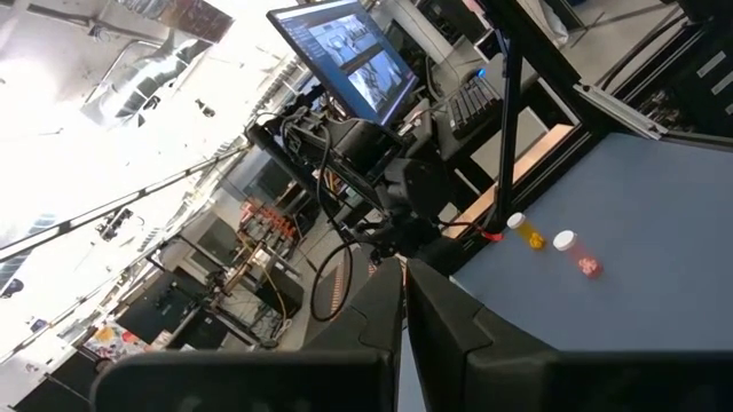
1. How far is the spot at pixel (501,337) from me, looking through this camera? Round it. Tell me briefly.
Roughly 6cm from the viewpoint.
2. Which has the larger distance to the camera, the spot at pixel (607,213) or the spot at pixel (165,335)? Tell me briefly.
It's the spot at pixel (165,335).
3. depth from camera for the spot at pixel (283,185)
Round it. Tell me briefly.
That's 497cm.
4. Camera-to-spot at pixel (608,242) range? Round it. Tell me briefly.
I'd say 46cm.
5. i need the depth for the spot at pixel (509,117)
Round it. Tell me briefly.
Estimated at 62cm.
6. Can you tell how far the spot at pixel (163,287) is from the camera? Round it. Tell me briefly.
374cm from the camera.
